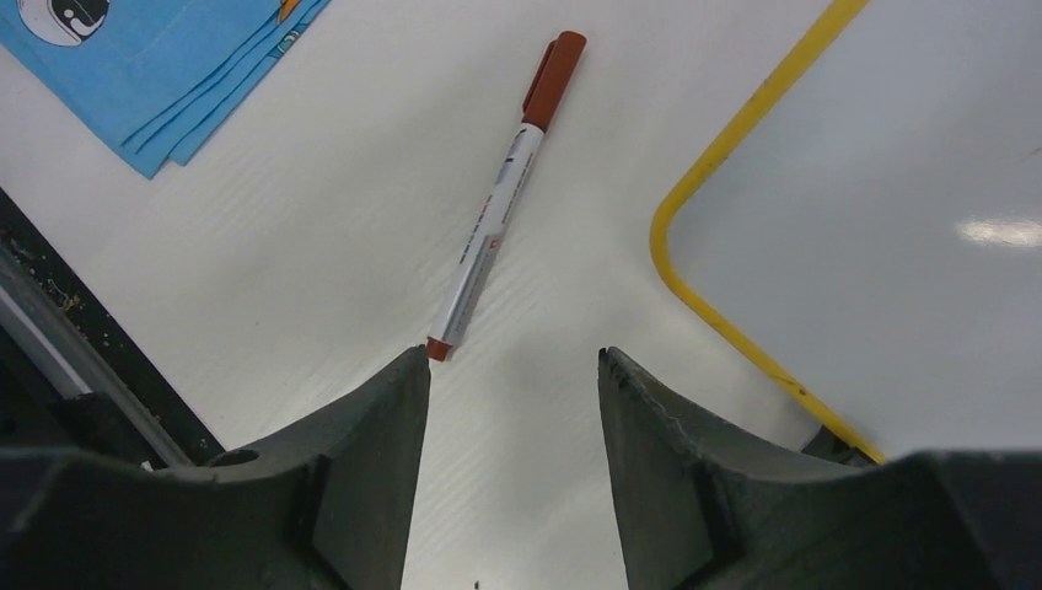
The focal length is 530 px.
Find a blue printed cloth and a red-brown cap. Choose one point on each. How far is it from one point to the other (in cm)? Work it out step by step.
Blue printed cloth: pixel (154, 66), depth ≈ 22.6 cm
Red-brown cap: pixel (562, 54), depth ≈ 21.2 cm
Offset in the image plane ≈ 17.4 cm
Depth offset = 22.6 - 21.2 = 1.4 cm
Straight-line distance = sqrt(offset in the image plane^2 + depth offset^2) = sqrt(17.4^2 + 1.4^2) = 17.5 cm
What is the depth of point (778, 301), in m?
0.16
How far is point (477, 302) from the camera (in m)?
0.21
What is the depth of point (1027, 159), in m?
0.11
